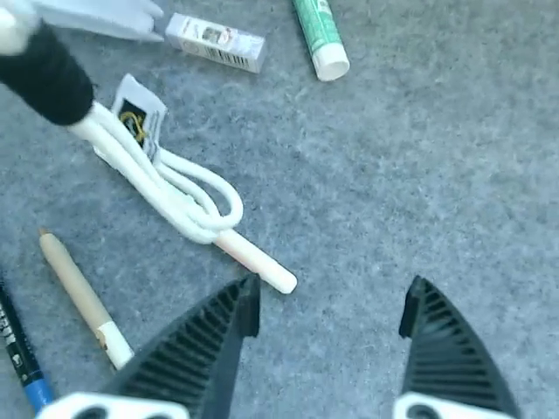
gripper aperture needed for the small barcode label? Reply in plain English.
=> Width-wise, the small barcode label comes in at 20 millimeters.
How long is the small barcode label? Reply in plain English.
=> Tip to tip, the small barcode label measures about 62 millimeters.
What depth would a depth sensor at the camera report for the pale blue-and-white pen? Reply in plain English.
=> Measured from the camera, the pale blue-and-white pen is 208 millimeters away.
